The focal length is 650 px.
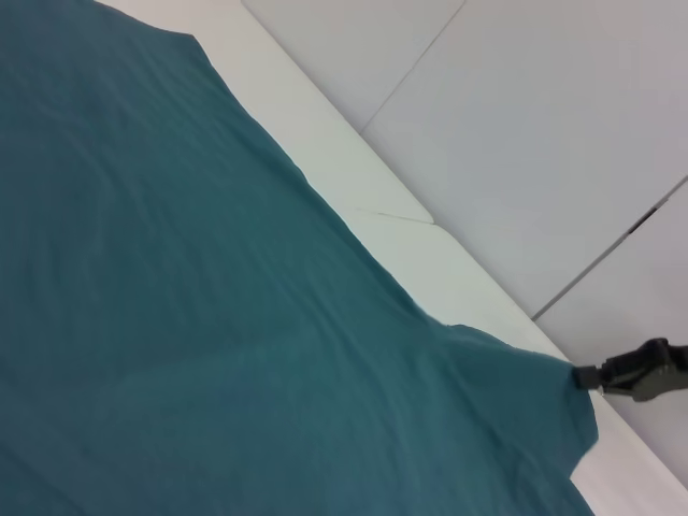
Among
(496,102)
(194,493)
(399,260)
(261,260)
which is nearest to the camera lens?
(194,493)

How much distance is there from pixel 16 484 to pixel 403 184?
76.9 centimetres

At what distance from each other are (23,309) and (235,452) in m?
0.12

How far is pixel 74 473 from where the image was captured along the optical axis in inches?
9.92

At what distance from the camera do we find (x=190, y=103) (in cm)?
61.2

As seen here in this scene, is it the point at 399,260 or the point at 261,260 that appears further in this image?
the point at 399,260

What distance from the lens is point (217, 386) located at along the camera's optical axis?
1.129 feet

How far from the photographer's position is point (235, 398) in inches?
13.62

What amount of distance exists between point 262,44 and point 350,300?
0.60 meters

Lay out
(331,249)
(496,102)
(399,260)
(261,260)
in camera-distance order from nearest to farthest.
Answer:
(261,260) < (331,249) < (399,260) < (496,102)

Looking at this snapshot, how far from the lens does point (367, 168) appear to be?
0.87 m

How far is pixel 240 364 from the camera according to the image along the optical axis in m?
0.37

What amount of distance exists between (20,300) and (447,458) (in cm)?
28.4

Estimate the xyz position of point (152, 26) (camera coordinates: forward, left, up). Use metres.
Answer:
(0.694, 0.194, 0.249)

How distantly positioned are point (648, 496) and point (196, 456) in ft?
1.73

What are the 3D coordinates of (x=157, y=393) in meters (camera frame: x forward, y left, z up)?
(0.312, 0.085, -0.062)

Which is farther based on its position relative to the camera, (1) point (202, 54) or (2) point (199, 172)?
(1) point (202, 54)

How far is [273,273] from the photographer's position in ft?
1.56

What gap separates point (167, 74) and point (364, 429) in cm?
40.0

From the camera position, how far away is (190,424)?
1.021 ft

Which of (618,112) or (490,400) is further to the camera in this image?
(618,112)

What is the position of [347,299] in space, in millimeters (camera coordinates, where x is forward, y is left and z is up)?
(522, -9, -29)

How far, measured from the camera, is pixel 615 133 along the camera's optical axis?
79.6cm
